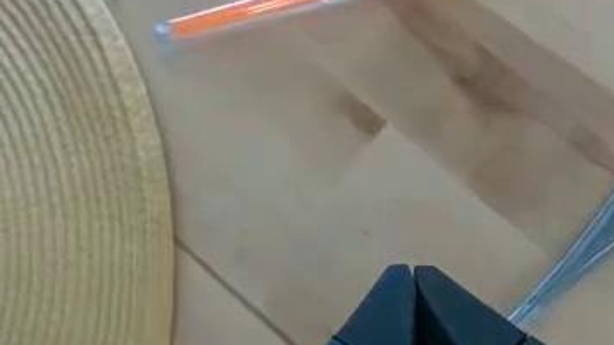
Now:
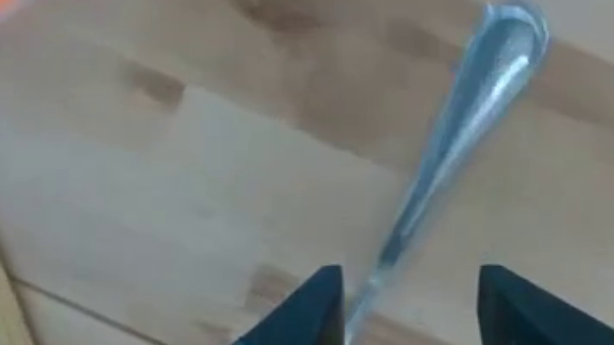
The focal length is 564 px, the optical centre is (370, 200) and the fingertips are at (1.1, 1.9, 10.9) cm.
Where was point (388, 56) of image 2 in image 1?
[565, 152]
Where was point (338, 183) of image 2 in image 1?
[490, 243]
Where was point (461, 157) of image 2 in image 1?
[605, 254]
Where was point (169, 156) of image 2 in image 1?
[351, 177]
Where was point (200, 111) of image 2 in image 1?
[391, 148]
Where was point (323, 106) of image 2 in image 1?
[496, 175]
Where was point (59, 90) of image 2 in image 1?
[277, 96]
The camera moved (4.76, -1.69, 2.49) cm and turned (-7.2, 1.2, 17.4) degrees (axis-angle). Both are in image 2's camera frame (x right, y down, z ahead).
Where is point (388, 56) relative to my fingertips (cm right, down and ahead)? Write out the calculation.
Match in image 1: (565, 152)
Lens distortion: small
Without the rotation = (565, 152) rotated by (7.2, -1.2, -17.4) degrees = (522, 25)
Parallax in x = 522 − 388 = 134 px
Pixels from centre = 522 − 370 = 152 px
Depth = (focal length × move right − pixels from centre × move ahead) / parallax = (564 × 4.76 − 152 × 2.49) / 134 = (2684.64 − 378.48) / 134 = 2306.16 / 134 = 17.2 cm
Right of the camera = (x − centre x) × depth / focal length = (388 − 370) × 17.2 / 564 = 0.5 cm
Down from the camera = (y − centre y) × depth / focal length = (56 − 200) × 17.2 / 564 = -4.4 cm
Offset = (right, down, depth) − fingertips = (0.5, -4.4, 17.2) − (1.1, 1.9, 10.9) = (-0.6, -6.3, 6.3) cm
Between the fingers? no
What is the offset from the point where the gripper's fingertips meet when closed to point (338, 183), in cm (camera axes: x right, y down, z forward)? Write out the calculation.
Match in image 1: (490, 243)
Lens distortion: small
Without the rotation = (490, 243) rotated by (7.2, -1.2, -17.4) degrees = (475, 137)
Parallax in x = 475 − 338 = 137 px
Pixels from centre = 475 − 370 = 105 px
Depth = (focal length × move right − pixels from centre × move ahead) / parallax = (564 × 4.76 − 105 × 2.49) / 137 = (2684.64 − 261.45) / 137 = 2423.19 / 137 = 17.7 cm
Right of the camera = (x − centre x) × depth / focal length = (338 − 370) × 17.7 / 564 = -1.0 cm
Down from the camera = (y − centre y) × depth / focal length = (183 − 200) × 17.7 / 564 = -0.5 cm
Offset = (right, down, depth) − fingertips = (-1.0, -0.5, 17.7) − (1.1, 1.9, 10.9) = (-2.1, -2.4, 6.8) cm
Between the fingers? no
